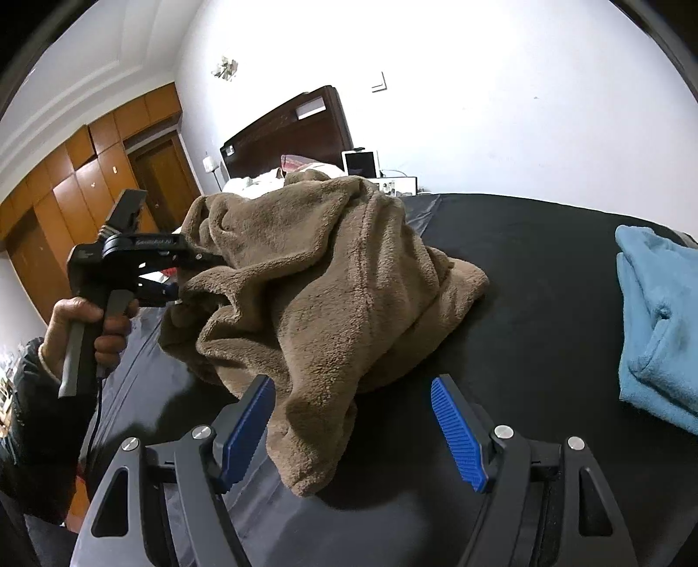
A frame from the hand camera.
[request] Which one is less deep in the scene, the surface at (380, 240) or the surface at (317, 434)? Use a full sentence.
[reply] Comparing how far the surface at (380, 240) and the surface at (317, 434) are from the camera, the nearer is the surface at (317, 434).
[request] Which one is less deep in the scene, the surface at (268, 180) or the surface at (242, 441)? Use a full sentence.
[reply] Comparing how far the surface at (268, 180) and the surface at (242, 441) are from the camera, the nearer is the surface at (242, 441).
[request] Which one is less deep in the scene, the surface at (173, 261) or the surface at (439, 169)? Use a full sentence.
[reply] Comparing how far the surface at (173, 261) and the surface at (439, 169) are from the camera, the nearer is the surface at (173, 261).
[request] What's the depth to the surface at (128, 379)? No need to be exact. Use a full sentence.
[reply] The surface at (128, 379) appears at a camera distance of 28 cm.
